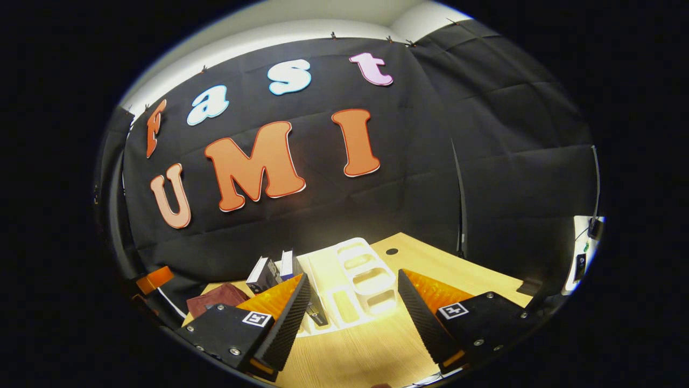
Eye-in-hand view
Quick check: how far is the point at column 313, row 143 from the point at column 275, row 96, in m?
0.286 m
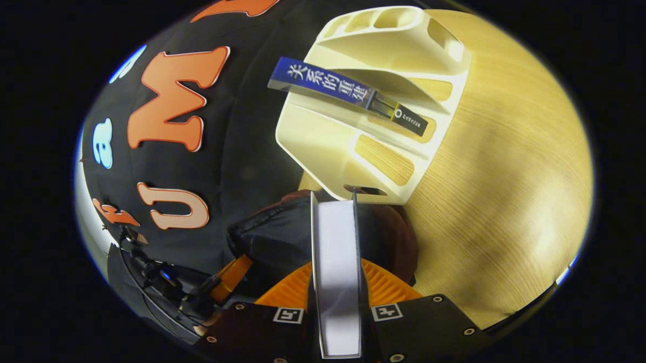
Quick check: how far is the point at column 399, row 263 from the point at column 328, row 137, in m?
0.311 m
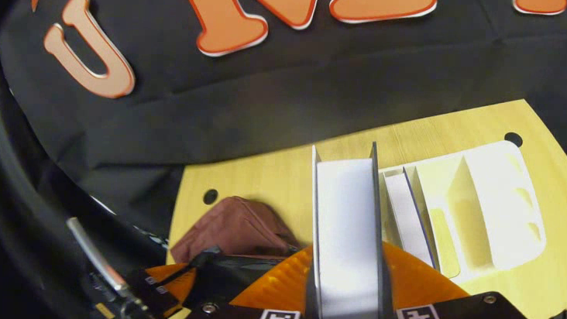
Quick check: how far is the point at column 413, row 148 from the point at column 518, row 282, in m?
0.459 m
